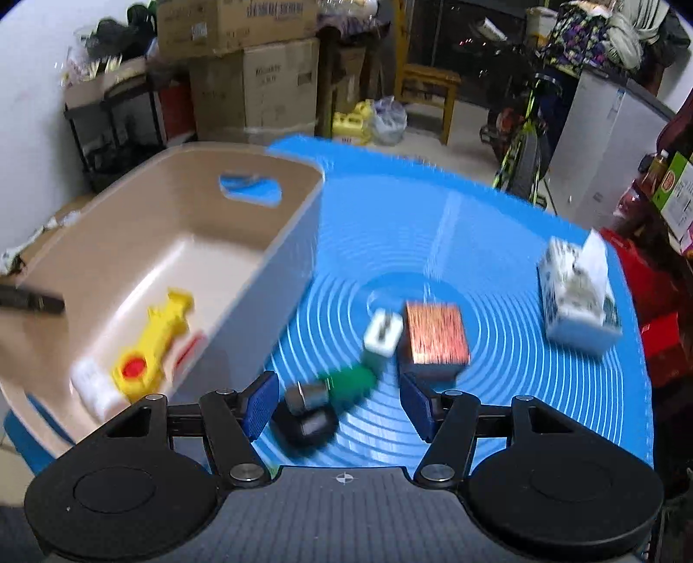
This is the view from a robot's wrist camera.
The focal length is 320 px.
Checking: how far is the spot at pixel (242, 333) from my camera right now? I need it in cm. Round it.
approximately 19 cm
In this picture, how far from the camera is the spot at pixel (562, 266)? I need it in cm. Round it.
approximately 32 cm
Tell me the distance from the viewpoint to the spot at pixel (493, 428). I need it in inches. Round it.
approximately 3 in
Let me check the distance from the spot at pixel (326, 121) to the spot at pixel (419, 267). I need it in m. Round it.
approximately 1.13 m
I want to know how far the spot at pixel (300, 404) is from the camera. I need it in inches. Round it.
approximately 8 in
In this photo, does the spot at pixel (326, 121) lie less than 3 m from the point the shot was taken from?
yes
